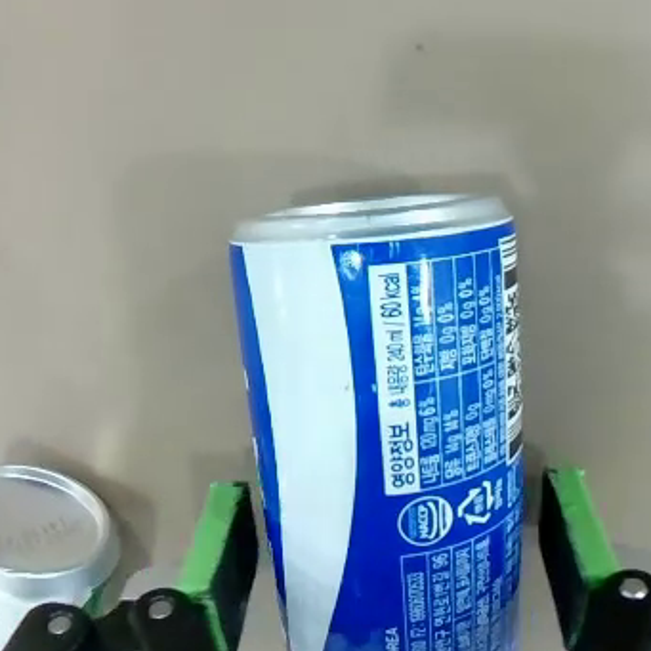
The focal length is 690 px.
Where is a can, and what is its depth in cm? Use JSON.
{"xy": [378, 321], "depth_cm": 9.6}
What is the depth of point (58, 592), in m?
0.146
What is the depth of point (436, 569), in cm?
10.3
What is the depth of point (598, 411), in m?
0.141
